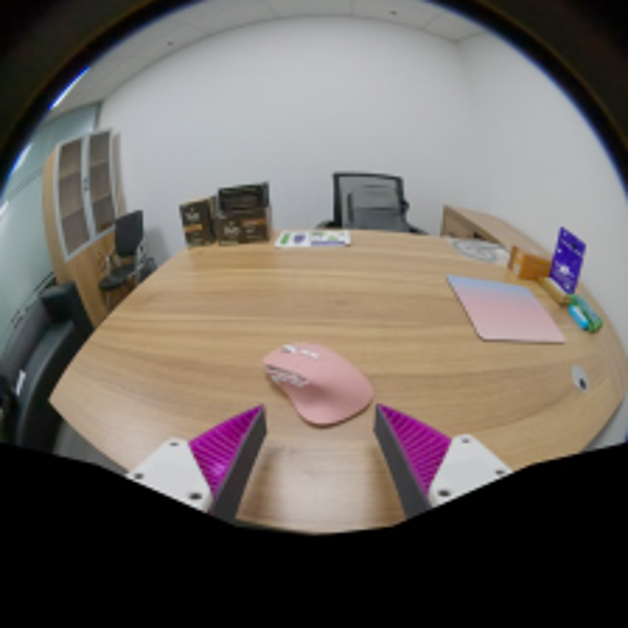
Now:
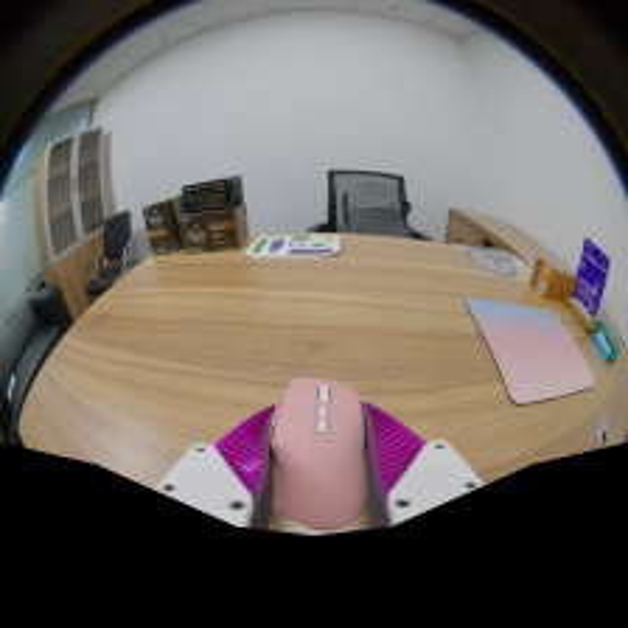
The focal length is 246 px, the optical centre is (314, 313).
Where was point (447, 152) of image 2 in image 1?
[440, 149]
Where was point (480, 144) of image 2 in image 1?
[474, 140]
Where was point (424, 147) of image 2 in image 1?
[417, 145]
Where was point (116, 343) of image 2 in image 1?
[124, 312]
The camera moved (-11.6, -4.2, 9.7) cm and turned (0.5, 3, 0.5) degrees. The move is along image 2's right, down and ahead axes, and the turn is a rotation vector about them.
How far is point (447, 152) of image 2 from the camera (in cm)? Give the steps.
Match in image 1: (440, 149)
Lens distortion: too large to triangulate
Depth by eye ≈ 132.9 cm
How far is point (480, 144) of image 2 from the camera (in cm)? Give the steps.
Match in image 1: (474, 140)
Lens distortion: too large to triangulate
Depth by eye ≈ 120.0 cm
